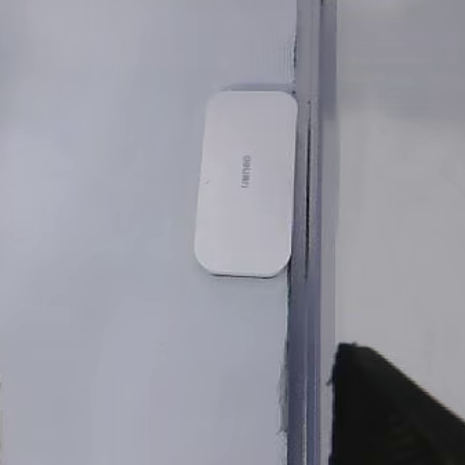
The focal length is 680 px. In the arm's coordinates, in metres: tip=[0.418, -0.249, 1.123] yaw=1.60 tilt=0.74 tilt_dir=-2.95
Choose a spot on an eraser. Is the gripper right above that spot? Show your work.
Eraser: pixel (247, 182)
Going straight down, the gripper lands at: (231, 440)
Gap right in the image ≈ 0.020 m
Gap up in the image ≈ 0.159 m
Image right, in the arm's axes = (cos(yaw), sin(yaw)) = (cos(1.60), sin(1.60)) = (-0.029, 1.000)
Image up, in the arm's axes = (-sin(yaw), cos(yaw)) = (-1.000, -0.029)
Move = gap right × image right + gap up × image up = 0.020 × (-0.029, 1.000) + 0.159 × (-1.000, -0.029) = (-0.160, 0.015) m
Goal = tip + move = (0.418, -0.249) + (-0.160, 0.015) = (0.258, -0.234) m
Distance to move = √((-0.160)² + 0.015²) = 0.161 m
Lined up (within 0.02 m)? 0.161 ≥ 0.02, so no
